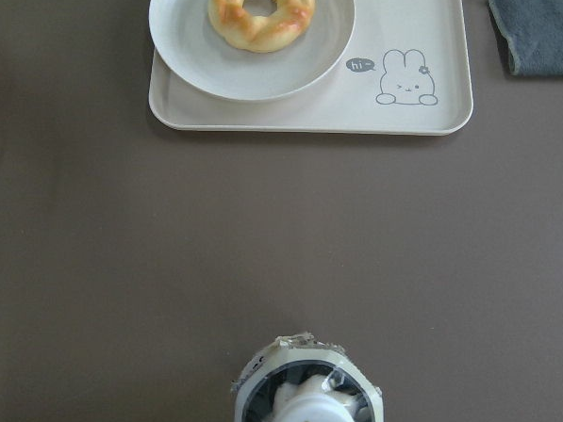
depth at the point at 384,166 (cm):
40.7
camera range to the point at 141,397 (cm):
35.1
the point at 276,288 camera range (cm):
37.6
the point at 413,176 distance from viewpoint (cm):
40.4
